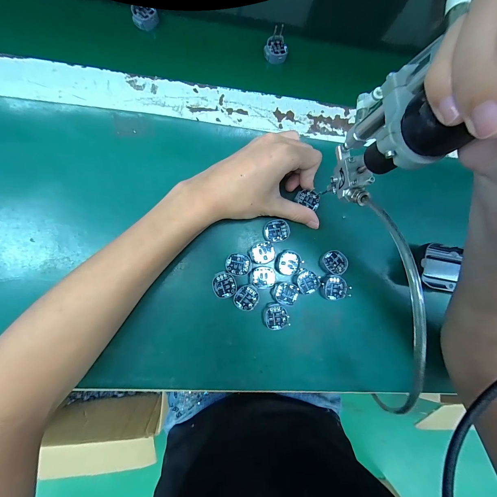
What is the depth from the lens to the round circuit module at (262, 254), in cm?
25.9
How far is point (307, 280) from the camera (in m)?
0.261
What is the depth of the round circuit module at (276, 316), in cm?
25.9
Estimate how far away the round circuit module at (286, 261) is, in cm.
26.3
